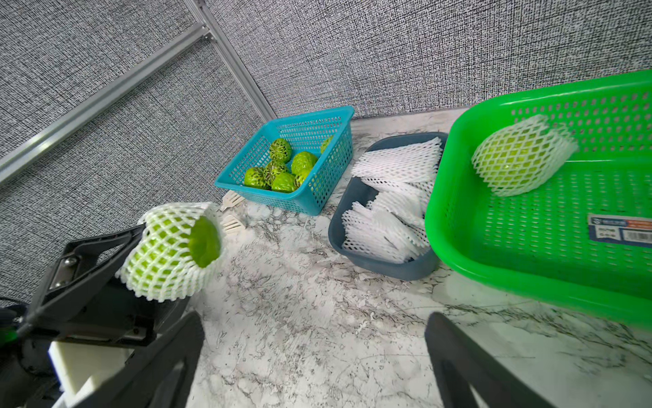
### Which way should I jog the tool to line it up with the small blue bowl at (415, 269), left or right?
right

### Operator check: the green basket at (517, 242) left or right of TCP?
Should be right.

### What's the along-axis gap between the gripper tips and the green basket? Round it.
About 17 cm.

### Looking down the gripper's axis, how far ahead of the tips is the small blue bowl? Round it.
16 cm in the pointing direction.

